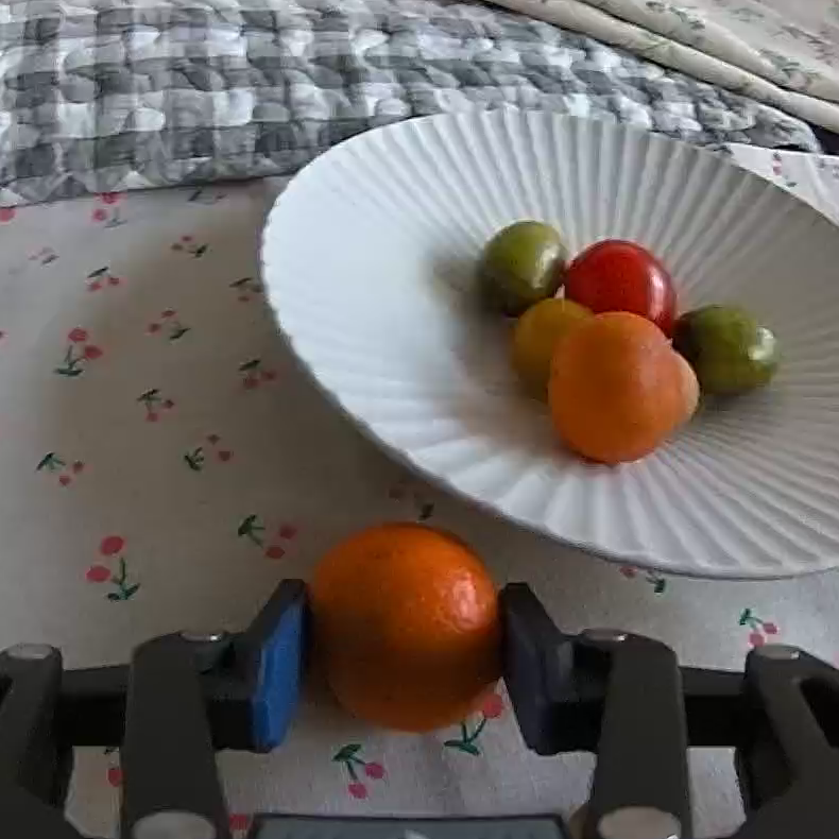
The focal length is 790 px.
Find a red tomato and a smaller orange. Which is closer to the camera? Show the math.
Red tomato: pixel (614, 276), depth ≈ 23.1 cm
Smaller orange: pixel (619, 392), depth ≈ 18.3 cm
Compare the depths: 18.3 < 23.1
Closer to the camera: smaller orange
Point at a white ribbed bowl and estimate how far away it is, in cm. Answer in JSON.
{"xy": [808, 473], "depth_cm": 19.5}
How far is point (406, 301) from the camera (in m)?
0.233
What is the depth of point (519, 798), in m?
0.149
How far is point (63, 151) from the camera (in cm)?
27.1
